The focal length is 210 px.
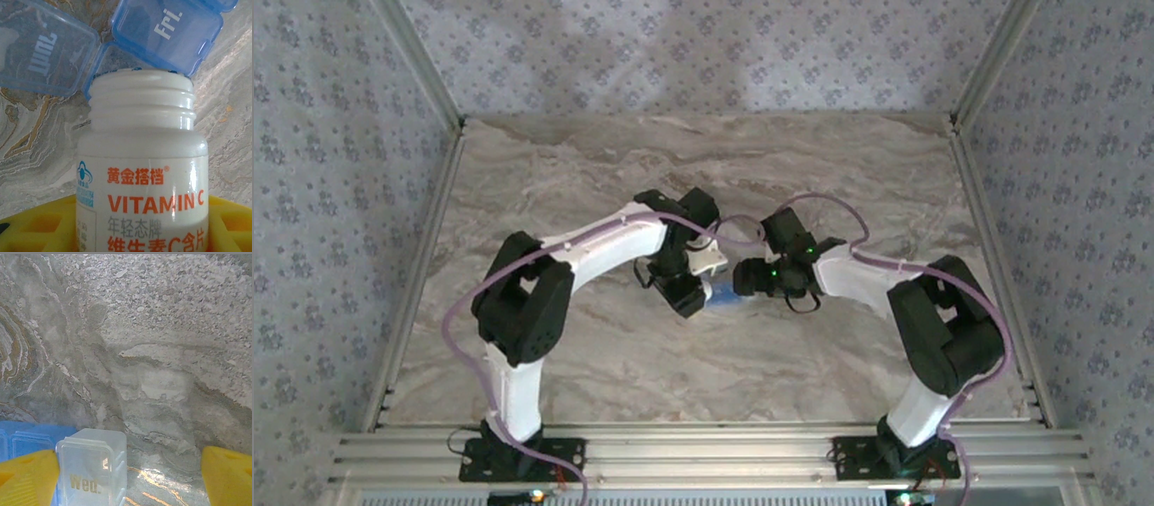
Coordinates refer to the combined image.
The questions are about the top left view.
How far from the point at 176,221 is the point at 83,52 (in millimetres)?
85

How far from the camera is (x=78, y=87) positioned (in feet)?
0.356

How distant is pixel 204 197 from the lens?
0.064m

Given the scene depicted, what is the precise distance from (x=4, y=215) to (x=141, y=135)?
0.130 m

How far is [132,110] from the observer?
0.199 feet

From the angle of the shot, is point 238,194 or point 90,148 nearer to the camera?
point 90,148

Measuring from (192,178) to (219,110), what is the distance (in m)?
0.074

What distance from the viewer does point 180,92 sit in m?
0.063

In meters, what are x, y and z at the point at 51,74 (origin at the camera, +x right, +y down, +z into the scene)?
(-0.037, -0.026, 0.105)

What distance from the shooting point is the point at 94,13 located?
3.75 inches

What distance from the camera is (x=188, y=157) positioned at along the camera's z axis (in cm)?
5.9

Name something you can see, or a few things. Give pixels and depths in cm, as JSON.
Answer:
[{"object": "translucent blue pill box", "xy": [164, 32], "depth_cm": 7.9}]

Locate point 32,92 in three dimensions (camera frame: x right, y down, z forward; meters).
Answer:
(-0.048, -0.017, 0.108)

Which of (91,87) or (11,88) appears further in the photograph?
(11,88)

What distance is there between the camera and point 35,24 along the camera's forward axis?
96 millimetres

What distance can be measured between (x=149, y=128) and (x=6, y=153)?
98 mm

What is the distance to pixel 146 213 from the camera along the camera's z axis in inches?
2.18

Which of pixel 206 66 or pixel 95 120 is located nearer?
pixel 95 120
